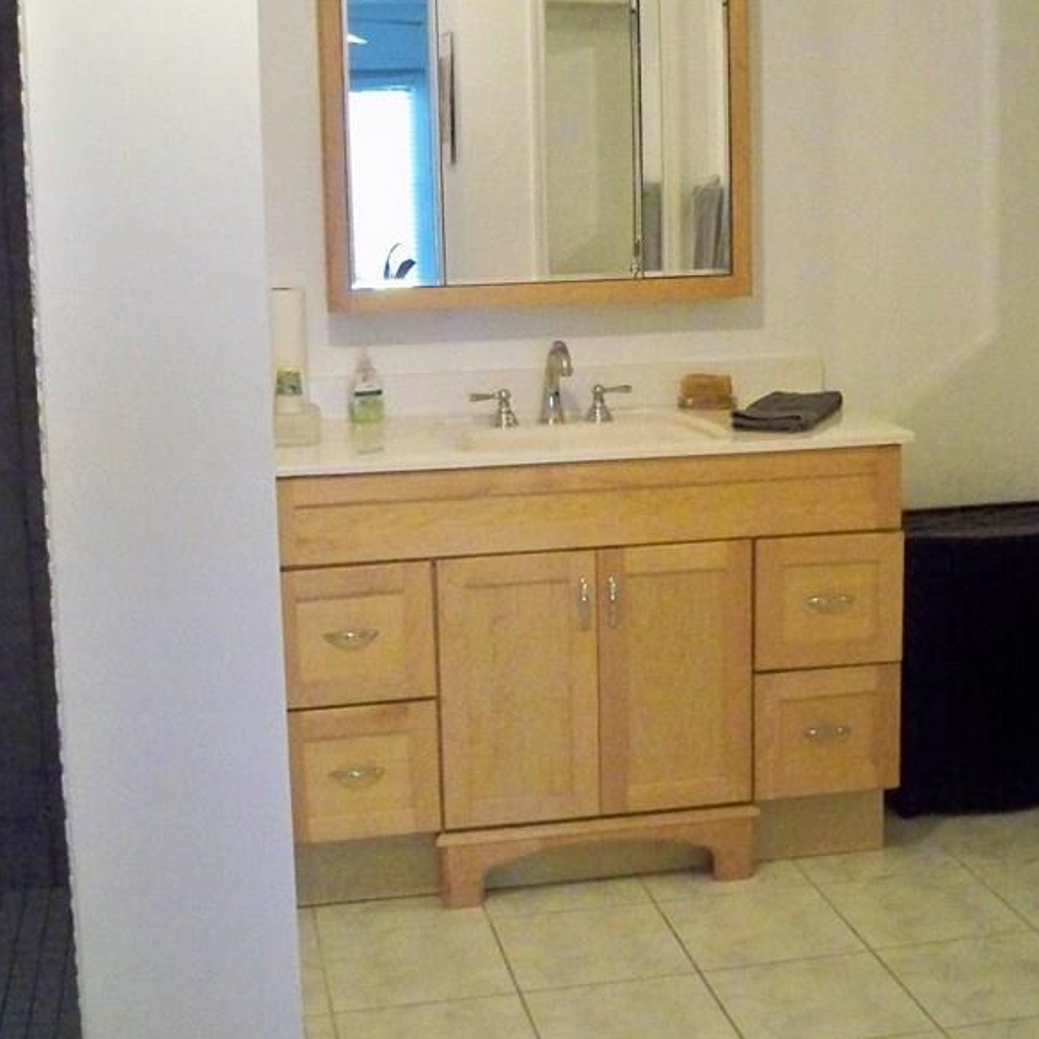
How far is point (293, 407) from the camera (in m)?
3.54
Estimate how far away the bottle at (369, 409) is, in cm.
342.1
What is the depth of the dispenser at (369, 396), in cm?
342.1
